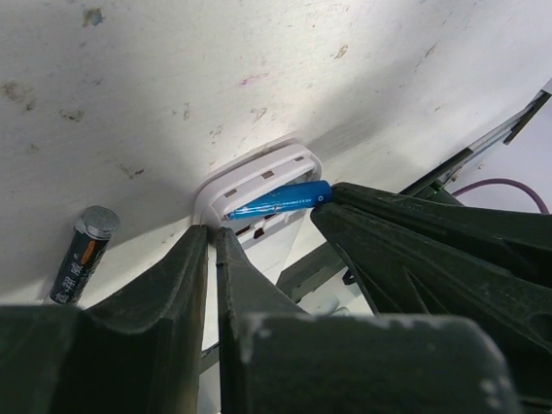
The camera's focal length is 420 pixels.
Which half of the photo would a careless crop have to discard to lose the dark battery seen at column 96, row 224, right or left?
left
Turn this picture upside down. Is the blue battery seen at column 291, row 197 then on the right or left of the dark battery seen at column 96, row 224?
left
